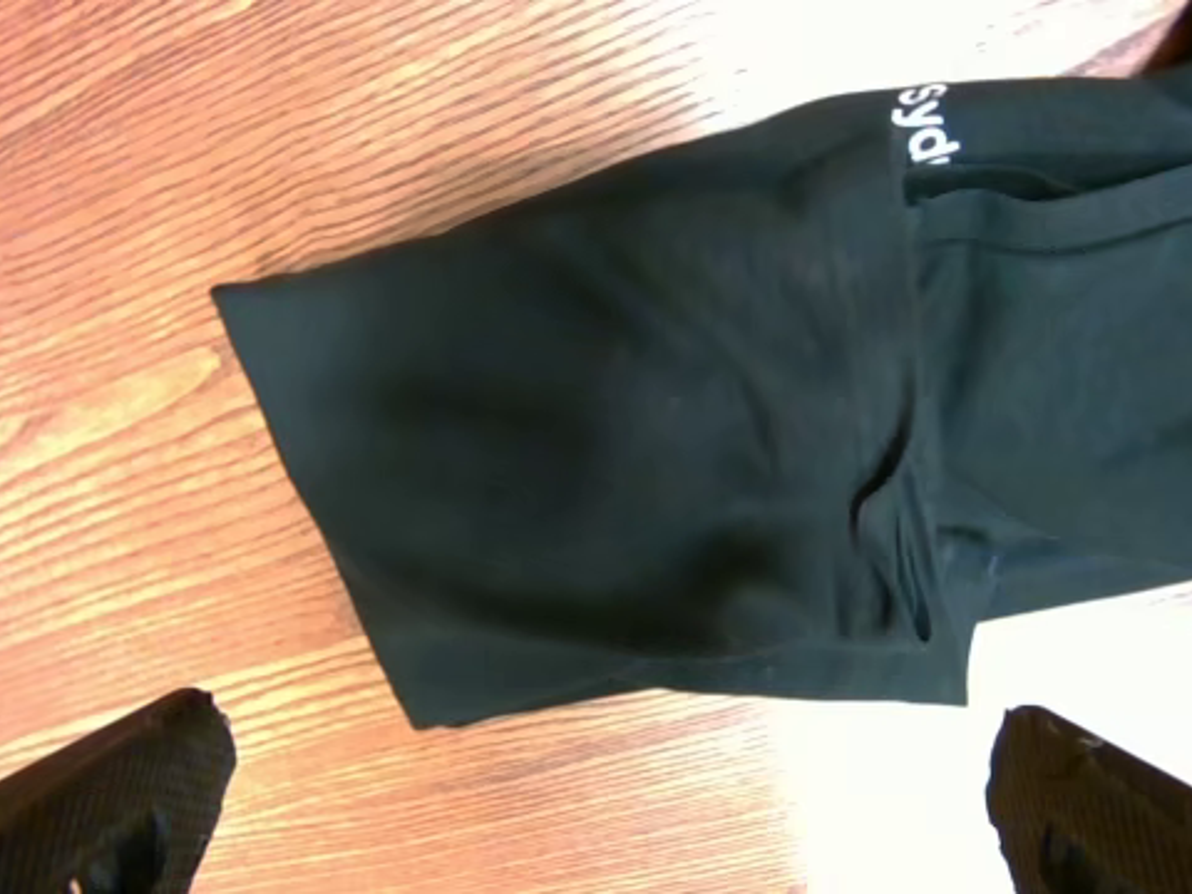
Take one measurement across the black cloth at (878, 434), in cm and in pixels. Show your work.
True size: about 20.2 cm
Opposite edges: (798, 109), (944, 700)
Size in the image = sqrt((944 - 798)^2 + (700 - 109)^2) = 609 px
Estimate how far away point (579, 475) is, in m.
0.273
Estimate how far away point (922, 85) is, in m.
0.232
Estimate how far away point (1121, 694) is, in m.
0.288
